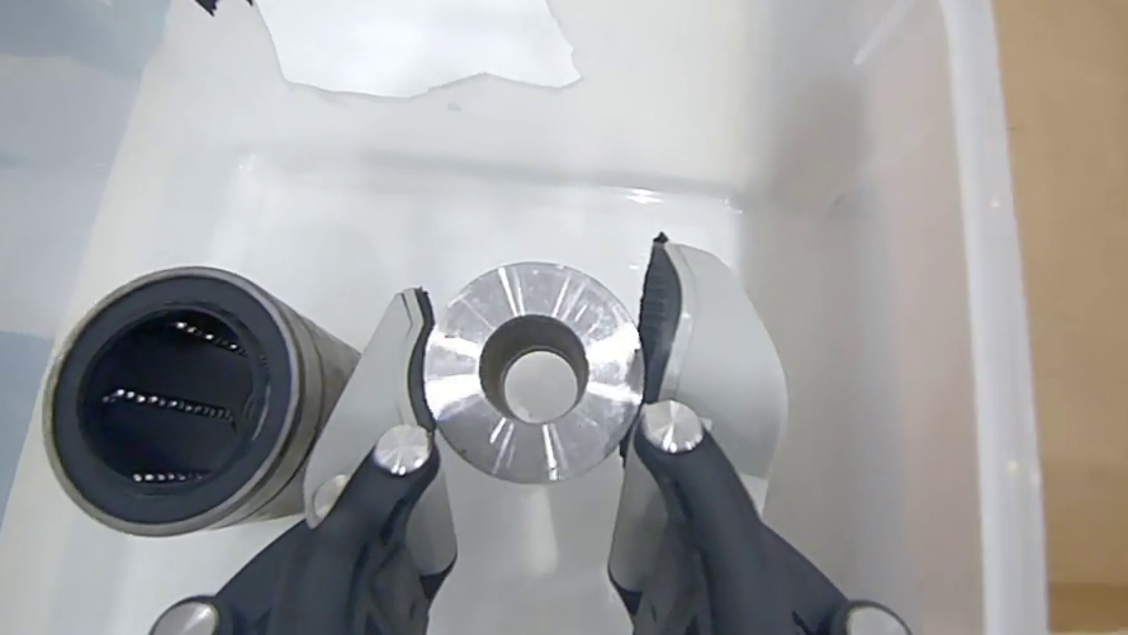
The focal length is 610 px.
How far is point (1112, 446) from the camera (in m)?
0.174
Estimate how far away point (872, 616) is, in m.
0.070
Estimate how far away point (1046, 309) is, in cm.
18.6
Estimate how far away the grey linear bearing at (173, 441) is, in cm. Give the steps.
Actual size: about 5.1 cm
Endpoints: (137, 535), (238, 275)
Size in pixels = sqrt((238 - 137)^2 + (535 - 275)^2) = 279 px
Depth = focal length * actual size / size in pixels = 610 * 5.1 / 279 = 11.2 cm
